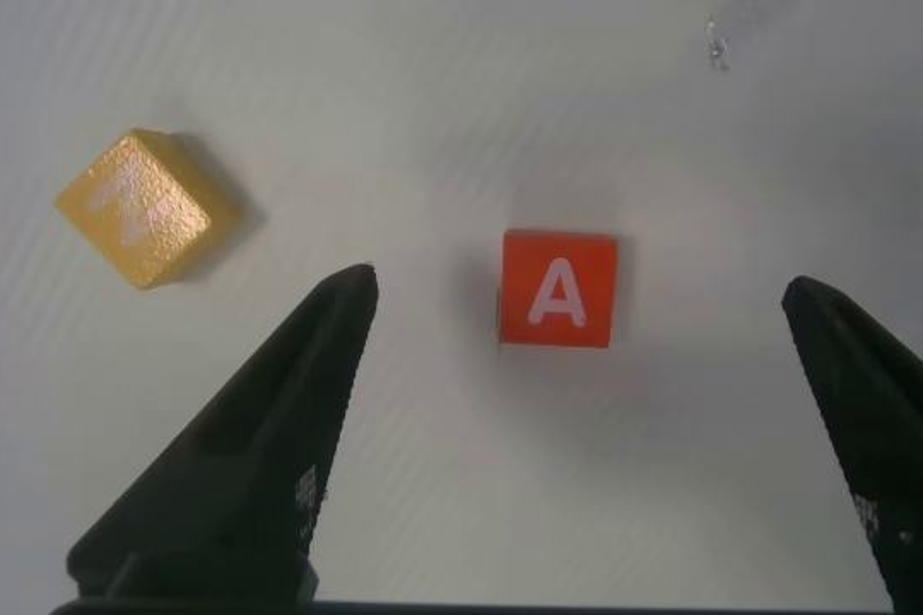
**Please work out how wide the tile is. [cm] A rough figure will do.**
about 3cm

